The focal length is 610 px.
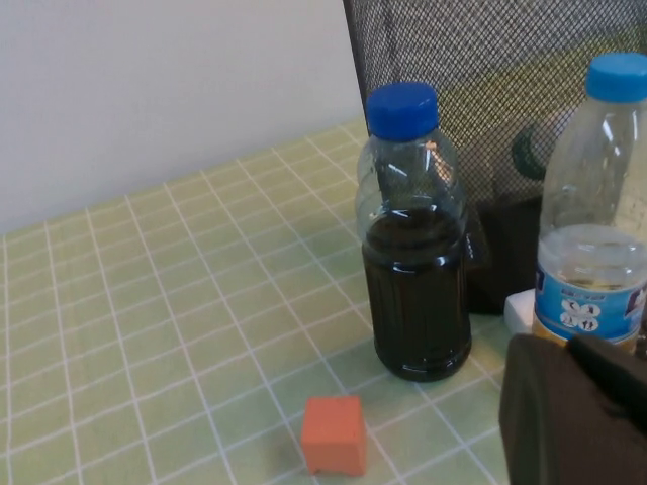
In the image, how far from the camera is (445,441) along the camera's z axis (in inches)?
15.73

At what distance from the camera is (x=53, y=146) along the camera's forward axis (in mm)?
700

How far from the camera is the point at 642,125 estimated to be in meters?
0.287

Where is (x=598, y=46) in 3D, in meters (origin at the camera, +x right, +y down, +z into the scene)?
(0.201, -0.147, 0.443)

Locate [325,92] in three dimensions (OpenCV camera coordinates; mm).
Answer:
(7, -206, 793)

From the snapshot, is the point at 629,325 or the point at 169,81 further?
the point at 169,81

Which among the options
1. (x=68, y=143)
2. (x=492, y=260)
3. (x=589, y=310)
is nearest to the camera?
(x=589, y=310)

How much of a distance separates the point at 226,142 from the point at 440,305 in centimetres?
46.5

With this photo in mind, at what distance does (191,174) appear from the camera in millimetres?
770

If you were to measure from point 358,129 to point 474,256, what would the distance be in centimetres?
34.3

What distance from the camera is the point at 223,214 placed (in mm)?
675

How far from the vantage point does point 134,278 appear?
606 millimetres

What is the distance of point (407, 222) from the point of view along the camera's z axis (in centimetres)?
36.6

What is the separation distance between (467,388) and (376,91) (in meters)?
0.217

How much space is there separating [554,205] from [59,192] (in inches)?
23.28

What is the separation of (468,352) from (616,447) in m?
0.381

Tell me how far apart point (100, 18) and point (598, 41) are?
0.487 meters

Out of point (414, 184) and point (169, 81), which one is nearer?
point (414, 184)

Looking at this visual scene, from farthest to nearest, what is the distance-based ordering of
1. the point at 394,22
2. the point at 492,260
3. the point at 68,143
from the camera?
the point at 68,143, the point at 492,260, the point at 394,22

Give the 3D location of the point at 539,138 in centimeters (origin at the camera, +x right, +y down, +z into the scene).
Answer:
(16.2, -8.3, 45.3)

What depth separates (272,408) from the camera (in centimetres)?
44.5

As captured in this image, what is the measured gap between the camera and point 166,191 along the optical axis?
74.3cm

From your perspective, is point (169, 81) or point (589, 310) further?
point (169, 81)
